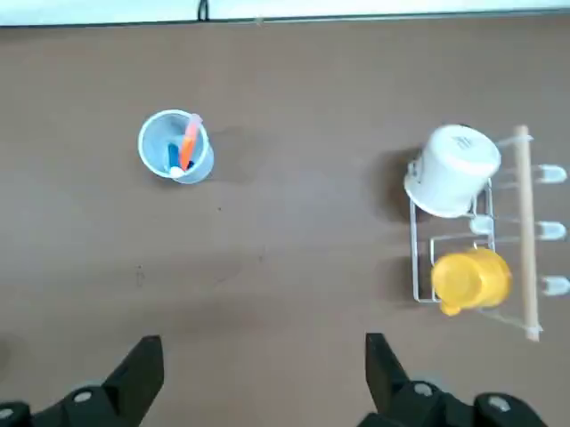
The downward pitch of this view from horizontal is 87 degrees.
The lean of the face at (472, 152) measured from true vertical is 57 degrees.
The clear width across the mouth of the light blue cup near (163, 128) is 8.0 centimeters.
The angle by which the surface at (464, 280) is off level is 51 degrees.
